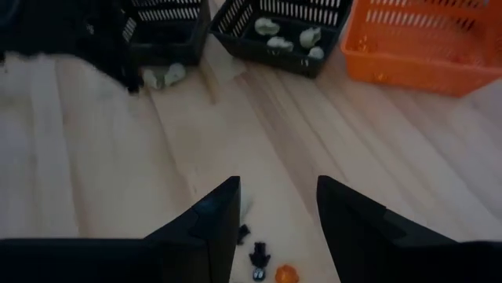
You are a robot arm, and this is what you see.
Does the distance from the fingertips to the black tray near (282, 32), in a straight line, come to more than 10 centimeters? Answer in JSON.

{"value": true}

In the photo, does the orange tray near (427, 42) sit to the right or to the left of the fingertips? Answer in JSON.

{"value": "right"}

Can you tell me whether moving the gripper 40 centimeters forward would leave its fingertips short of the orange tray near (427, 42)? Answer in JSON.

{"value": false}

